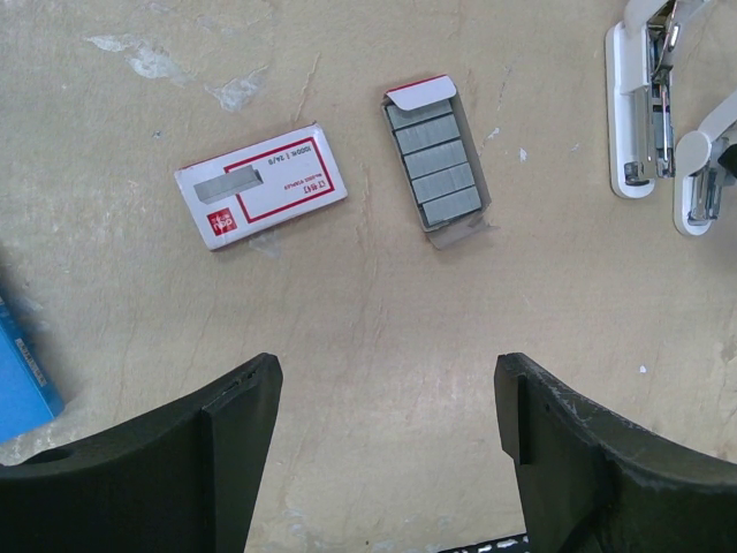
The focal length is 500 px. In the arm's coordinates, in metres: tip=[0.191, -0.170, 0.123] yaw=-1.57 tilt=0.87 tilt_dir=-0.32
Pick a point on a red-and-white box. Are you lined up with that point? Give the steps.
Red-and-white box: at (251, 189)
Where the gripper would land, going straight down: (327, 325)
Error right in the picture ≈ -0.037 m
Error up in the picture ≈ 0.065 m
Picture right, in the arm's axes = (cos(yaw), sin(yaw)) = (cos(-1.57), sin(-1.57)) = (0.001, -1.000)
Picture up, in the arm's axes = (-sin(yaw), cos(yaw)) = (1.000, 0.001)
Move = error right * picture right + error up * picture up = -0.037 * (0.001, -1.000) + 0.065 * (1.000, 0.001) = (0.065, 0.037) m
New position = tip + move = (0.191, -0.170) + (0.065, 0.037) = (0.256, -0.133) m
Distance to move = sqrt(0.065^2 + 0.037^2) = 0.075 m
Lined up (within 0.02 m)? 0.075 >= 0.02, so no
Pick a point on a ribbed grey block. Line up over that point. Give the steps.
Ribbed grey block: at (447, 181)
Where the gripper would land, going straight down: (327, 325)
Error right in the picture ≈ 0.062 m
Error up in the picture ≈ 0.076 m
Picture right, in the arm's axes = (cos(yaw), sin(yaw)) = (cos(-1.57), sin(-1.57)) = (0.001, -1.000)
Picture up, in the arm's axes = (-sin(yaw), cos(yaw)) = (1.000, 0.001)
Move = error right * picture right + error up * picture up = 0.062 * (0.001, -1.000) + 0.076 * (1.000, 0.001) = (0.076, -0.062) m
New position = tip + move = (0.191, -0.170) + (0.076, -0.062) = (0.267, -0.232) m
Distance to move = sqrt(0.076^2 + (-0.062)^2) = 0.098 m
Already lined up (within 0.02 m)? 0.098 >= 0.02, so no
